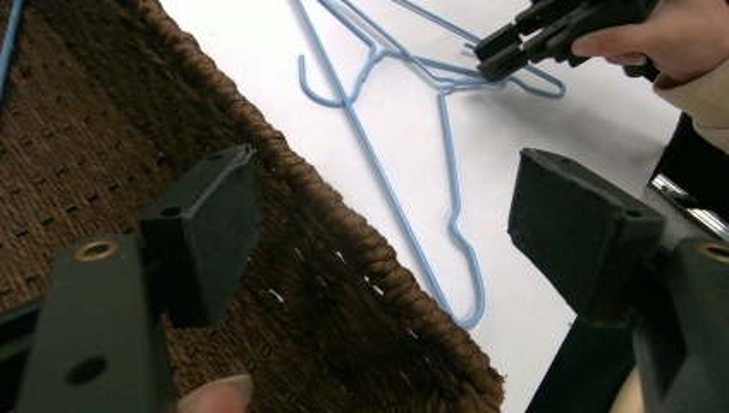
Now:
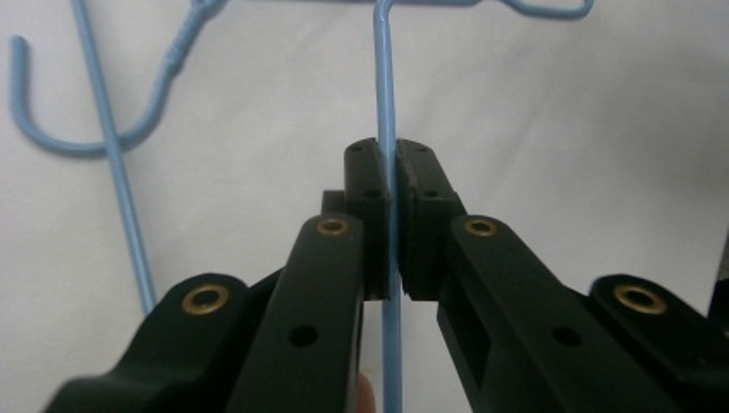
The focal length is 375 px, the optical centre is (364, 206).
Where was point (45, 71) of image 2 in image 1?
[311, 70]
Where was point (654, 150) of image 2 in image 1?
[595, 167]
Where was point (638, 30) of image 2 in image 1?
[591, 110]
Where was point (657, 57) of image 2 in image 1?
[601, 125]
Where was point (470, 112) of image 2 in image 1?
[497, 127]
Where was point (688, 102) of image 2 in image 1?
[617, 149]
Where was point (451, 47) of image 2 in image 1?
[489, 97]
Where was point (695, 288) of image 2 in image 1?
hidden
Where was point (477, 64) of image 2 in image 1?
[502, 108]
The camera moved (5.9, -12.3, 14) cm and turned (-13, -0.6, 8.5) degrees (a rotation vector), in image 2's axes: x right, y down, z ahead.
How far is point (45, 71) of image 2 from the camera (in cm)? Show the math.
Match in image 1: (311, 70)
Lens distortion: small
Corrected for the turn = (311, 70) rotated by (13, 0.6, -8.5) degrees = (281, -25)
Parallax in x = 281 − 45 = 236 px
Pixels from centre = 281 − 364 = -83 px
Depth = (focal length × move right − pixels from centre × move ahead) ÷ parallax = (375 × 5.9 − (-83) × 14) ÷ 236 = (2212.5 − (-1162)) ÷ 236 = 3374.5 ÷ 236 = 14.3 cm
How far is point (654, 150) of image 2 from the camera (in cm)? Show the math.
Match in image 1: (595, 167)
Lens distortion: small
Corrected for the turn = (595, 167) rotated by (13, 0.6, -8.5) degrees = (600, 40)
Parallax in y = 40 − 150 = -110 px
Pixels from centre = 40 − 206 = -166 px
Depth = (focal length × move down − pixels from centre × move ahead) ÷ parallax = (375 × (-12.3) − (-166) × 14) ÷ (-110) = (-4612.5 − (-2324)) ÷ (-110) = -2288.5 ÷ (-110) = 20.8 cm
